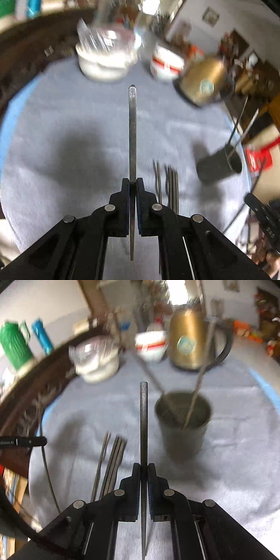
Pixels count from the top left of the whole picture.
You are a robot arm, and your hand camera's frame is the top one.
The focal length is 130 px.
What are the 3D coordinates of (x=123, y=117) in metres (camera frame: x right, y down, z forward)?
(-0.036, -0.050, 0.297)

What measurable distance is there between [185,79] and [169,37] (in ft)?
13.673

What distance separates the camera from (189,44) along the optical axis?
9.913ft

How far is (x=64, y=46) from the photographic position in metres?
0.375

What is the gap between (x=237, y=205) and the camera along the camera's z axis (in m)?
0.302

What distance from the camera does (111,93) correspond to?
32.4cm

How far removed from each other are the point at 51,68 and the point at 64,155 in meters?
0.301

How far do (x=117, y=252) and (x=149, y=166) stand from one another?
0.174 meters

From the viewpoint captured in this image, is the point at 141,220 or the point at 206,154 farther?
the point at 206,154

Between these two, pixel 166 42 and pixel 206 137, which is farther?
pixel 166 42

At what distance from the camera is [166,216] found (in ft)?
0.225

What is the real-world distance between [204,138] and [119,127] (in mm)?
267

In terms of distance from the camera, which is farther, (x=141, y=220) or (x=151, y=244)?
(x=151, y=244)

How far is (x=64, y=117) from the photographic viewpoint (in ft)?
0.788

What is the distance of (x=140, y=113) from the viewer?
32.3cm

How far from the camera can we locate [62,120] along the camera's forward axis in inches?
9.26

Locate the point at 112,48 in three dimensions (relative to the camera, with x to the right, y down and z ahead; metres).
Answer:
(-0.058, -0.213, 0.246)

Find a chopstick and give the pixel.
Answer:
[132, 134]
